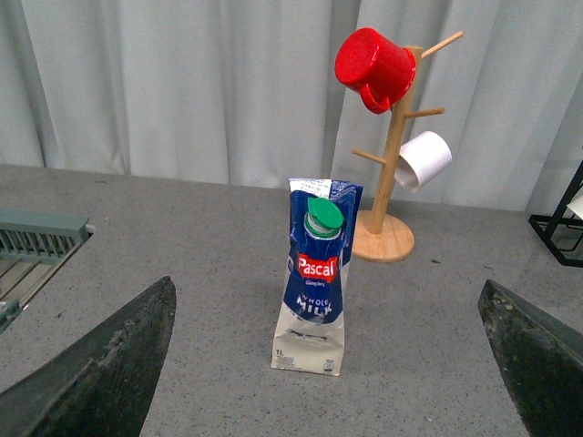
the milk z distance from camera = 12.1 inches
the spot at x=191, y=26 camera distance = 22.9 inches
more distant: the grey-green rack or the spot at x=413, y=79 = The grey-green rack
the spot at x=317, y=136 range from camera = 25.9 inches
